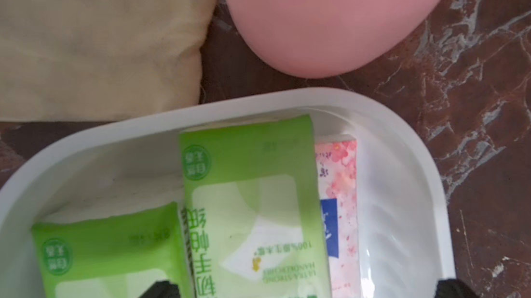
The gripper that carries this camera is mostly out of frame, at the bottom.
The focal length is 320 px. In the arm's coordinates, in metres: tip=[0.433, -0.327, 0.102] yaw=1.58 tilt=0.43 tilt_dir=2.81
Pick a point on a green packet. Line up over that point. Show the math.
Green packet: at (252, 217)
Where the gripper would land: (295, 253)
Gap right in the image ≈ -0.016 m
Gap up in the image ≈ 0.012 m
Image right, in the arm's axes = (cos(yaw), sin(yaw)) = (cos(1.58), sin(1.58)) = (-0.009, 1.000)
Image up, in the arm's axes = (-sin(yaw), cos(yaw)) = (-1.000, -0.009)
Move = gap right × image right + gap up × image up = -0.016 × (-0.009, 1.000) + 0.012 × (-1.000, -0.009) = (-0.012, -0.016) m
Goal = tip + move = (0.433, -0.327) + (-0.012, -0.016) = (0.421, -0.343) m
Distance to move = √((-0.012)² + (-0.016)²) = 0.02000 m
Lined up to begin with (within 0.02 m)? 0.02000 ≥ 0.02, so no
